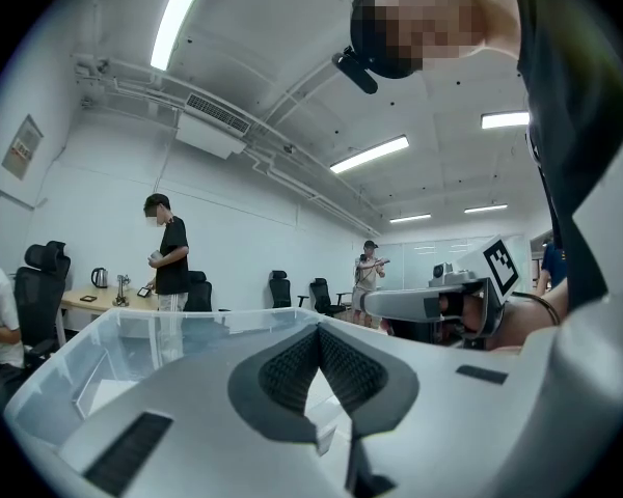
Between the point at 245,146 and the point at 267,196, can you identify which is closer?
the point at 245,146

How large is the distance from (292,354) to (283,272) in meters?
2.873

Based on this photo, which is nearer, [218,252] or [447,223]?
[218,252]

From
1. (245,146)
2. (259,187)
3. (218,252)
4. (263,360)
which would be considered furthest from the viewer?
(259,187)

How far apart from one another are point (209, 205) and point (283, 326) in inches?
91.62

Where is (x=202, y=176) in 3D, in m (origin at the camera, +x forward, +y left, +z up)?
(2.013, 1.669, 1.098)

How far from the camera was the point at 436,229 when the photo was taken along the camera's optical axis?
4195mm

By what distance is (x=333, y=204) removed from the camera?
3.356 meters

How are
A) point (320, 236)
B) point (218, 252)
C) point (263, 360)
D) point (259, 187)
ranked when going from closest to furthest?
point (263, 360)
point (218, 252)
point (259, 187)
point (320, 236)

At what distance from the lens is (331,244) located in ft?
13.321

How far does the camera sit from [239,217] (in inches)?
96.20

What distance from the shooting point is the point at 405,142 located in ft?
4.973

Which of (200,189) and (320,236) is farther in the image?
(320,236)

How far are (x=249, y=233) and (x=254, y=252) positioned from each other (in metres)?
0.330

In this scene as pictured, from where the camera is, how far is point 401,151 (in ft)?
8.456

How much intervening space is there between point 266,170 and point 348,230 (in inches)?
120.82

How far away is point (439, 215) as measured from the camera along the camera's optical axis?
4223mm

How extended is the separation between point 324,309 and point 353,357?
3388mm

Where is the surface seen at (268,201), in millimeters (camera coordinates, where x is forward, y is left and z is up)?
(2847, 819, 893)

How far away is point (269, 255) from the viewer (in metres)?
2.796

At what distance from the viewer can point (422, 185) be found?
353.5cm

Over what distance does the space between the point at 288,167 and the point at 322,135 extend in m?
0.876

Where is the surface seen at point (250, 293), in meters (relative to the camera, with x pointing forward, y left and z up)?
(2.477, 1.011, -0.735)
